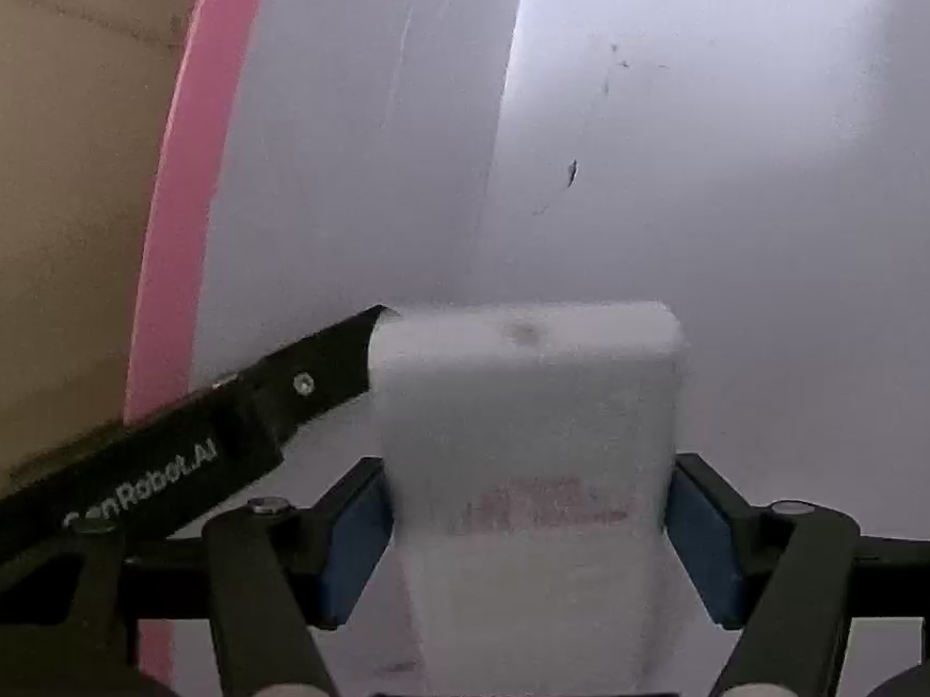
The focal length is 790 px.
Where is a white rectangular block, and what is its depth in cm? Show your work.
Position in the image: (534, 474)
Edges: (393, 498), (667, 498)
Size in pixels = 667 - 393 = 274 px
True size ≈ 4.5 cm
Depth = focal length × true size / size in pixels = 790 × 4.5 / 274 = 13.0 cm
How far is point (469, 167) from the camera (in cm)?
22.7
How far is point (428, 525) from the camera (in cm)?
12.7
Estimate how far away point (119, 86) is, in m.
0.223
